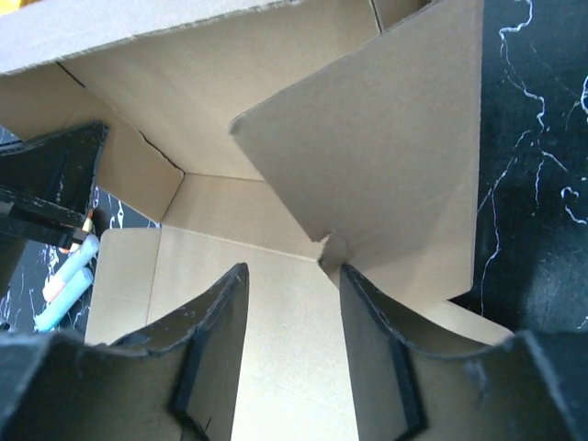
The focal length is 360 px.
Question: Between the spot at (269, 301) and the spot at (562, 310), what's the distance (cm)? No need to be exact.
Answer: 19 cm

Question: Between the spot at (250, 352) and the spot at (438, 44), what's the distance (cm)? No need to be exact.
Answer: 26 cm

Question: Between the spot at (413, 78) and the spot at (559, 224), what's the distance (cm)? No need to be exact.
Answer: 16 cm

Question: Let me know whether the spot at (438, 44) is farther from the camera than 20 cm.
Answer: no

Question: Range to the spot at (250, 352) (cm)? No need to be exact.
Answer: 29 cm

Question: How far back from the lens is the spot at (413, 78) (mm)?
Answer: 108 mm

